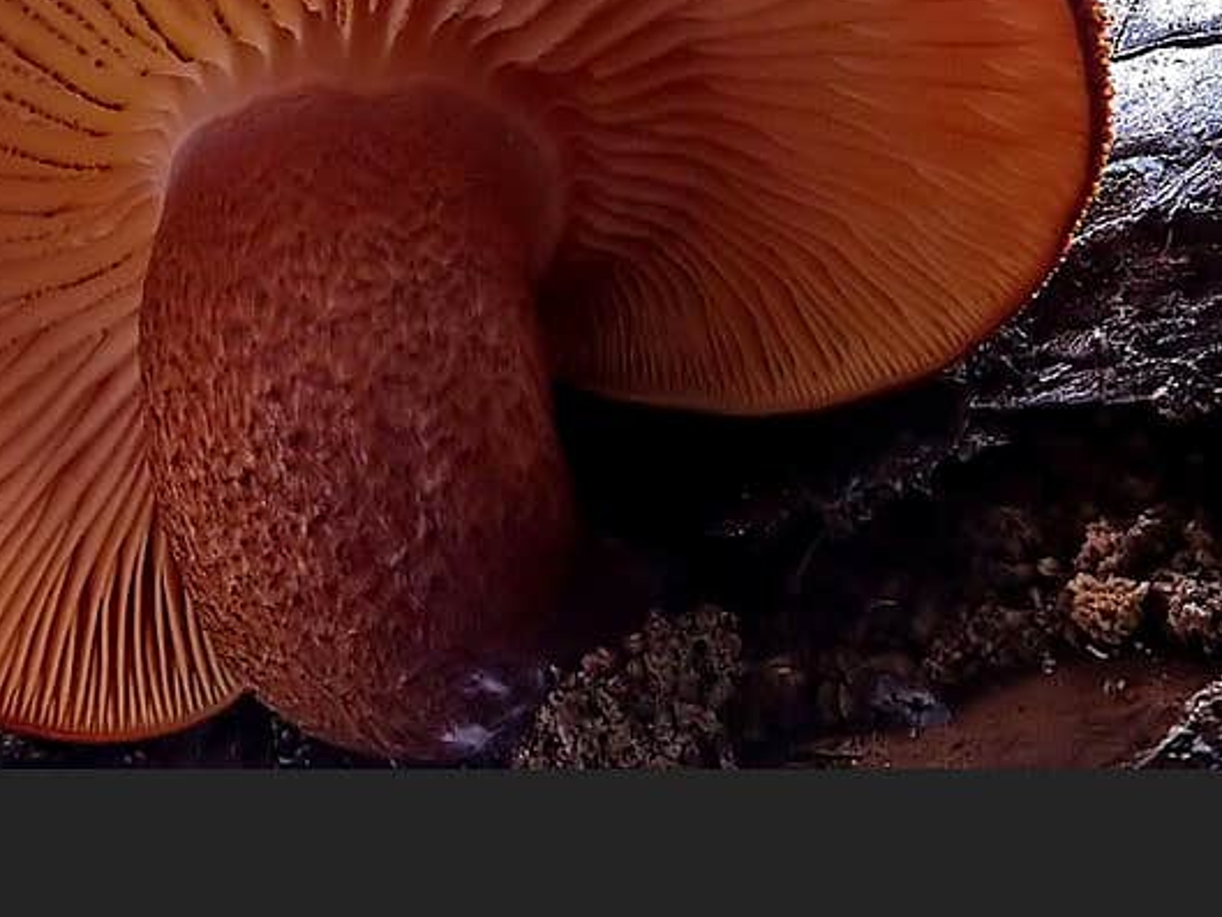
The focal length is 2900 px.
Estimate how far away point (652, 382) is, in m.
0.142
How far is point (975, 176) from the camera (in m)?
0.130
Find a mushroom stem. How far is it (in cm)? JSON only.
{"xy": [363, 409], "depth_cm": 13.0}
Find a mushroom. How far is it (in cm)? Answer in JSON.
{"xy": [282, 58], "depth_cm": 13.6}
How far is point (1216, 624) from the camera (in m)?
0.119
